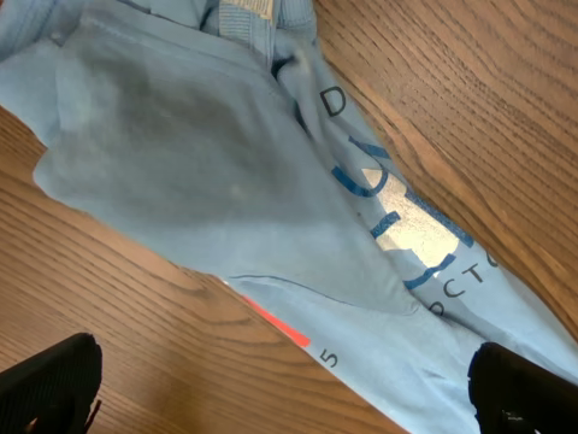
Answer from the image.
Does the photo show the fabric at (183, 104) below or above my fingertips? above
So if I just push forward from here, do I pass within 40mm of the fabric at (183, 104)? no
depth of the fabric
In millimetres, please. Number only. 207
